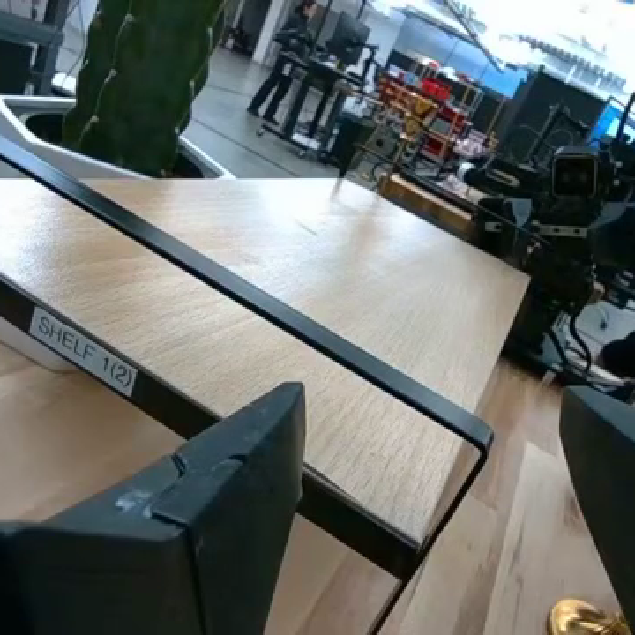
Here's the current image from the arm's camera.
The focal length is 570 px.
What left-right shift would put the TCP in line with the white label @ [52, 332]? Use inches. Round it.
left by 4 inches
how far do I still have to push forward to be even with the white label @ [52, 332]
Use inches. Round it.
2 inches
